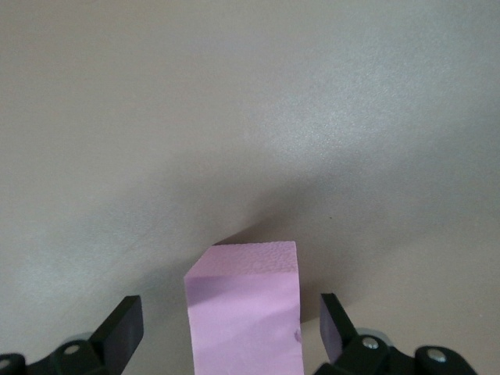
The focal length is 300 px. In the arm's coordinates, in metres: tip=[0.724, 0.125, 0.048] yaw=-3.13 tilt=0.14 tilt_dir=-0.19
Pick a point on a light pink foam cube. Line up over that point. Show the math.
Light pink foam cube: at (244, 313)
Going straight down, the gripper lands at: (231, 298)
Error right in the image ≈ 0.009 m
Error up in the image ≈ -0.001 m
Image right, in the arm's axes = (cos(yaw), sin(yaw)) = (cos(-3.13), sin(-3.13)) = (-1.000, -0.012)
Image up, in the arm's axes = (-sin(yaw), cos(yaw)) = (0.012, -1.000)
Move = error right * image right + error up * image up = 0.009 * (-1.000, -0.012) + (-0.001) * (0.012, -1.000) = (-0.009, 0.001) m
New position = tip + move = (0.724, 0.125) + (-0.009, 0.001) = (0.715, 0.126) m
Length of the move = sqrt((-0.009)^2 + 0.001^2) = 0.009 m
Lined up already (within 0.02 m)? 0.009 < 0.02, so yes
